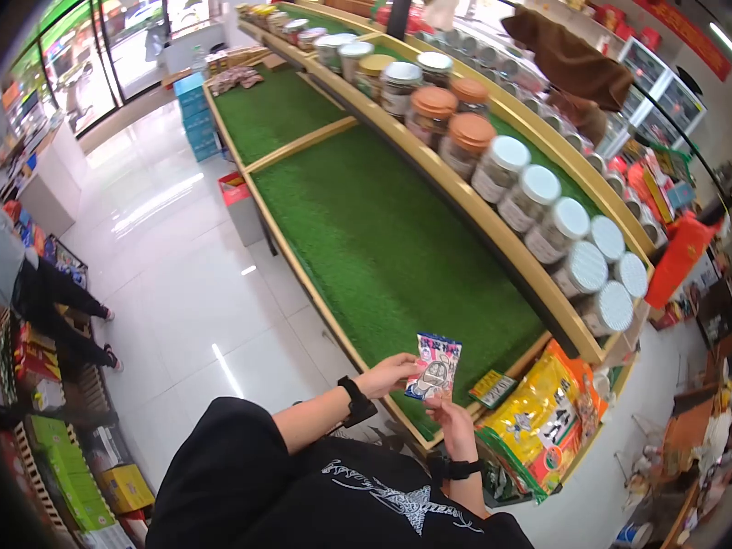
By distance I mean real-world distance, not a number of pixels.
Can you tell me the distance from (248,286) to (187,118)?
137.6 centimetres

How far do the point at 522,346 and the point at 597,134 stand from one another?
38.18 inches

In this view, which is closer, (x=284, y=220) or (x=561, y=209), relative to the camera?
(x=561, y=209)

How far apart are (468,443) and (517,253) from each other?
0.368 metres

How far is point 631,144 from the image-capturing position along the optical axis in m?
2.115

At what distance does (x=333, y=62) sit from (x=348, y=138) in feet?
1.328

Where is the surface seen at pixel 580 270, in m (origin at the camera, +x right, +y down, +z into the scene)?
(0.373, -0.005, 0.387)

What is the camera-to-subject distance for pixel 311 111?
1.270m

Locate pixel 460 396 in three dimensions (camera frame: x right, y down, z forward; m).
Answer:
(0.291, 0.385, 0.784)

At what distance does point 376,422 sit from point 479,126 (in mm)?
1269

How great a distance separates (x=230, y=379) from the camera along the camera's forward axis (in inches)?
47.06

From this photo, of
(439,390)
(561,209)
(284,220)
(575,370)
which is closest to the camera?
(561,209)

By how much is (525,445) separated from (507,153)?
2.299 ft

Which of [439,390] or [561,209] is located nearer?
[561,209]

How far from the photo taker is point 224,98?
52.83 inches

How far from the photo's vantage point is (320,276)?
90.4 centimetres

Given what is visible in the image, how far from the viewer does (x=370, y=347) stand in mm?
802

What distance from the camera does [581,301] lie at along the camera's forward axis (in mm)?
418

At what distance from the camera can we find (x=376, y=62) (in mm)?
539

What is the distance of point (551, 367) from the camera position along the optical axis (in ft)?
2.183

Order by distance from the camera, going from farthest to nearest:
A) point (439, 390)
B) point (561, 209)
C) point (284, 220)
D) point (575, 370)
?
point (284, 220) > point (575, 370) > point (439, 390) > point (561, 209)

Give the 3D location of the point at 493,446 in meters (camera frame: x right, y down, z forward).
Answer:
(0.326, 0.457, 0.580)
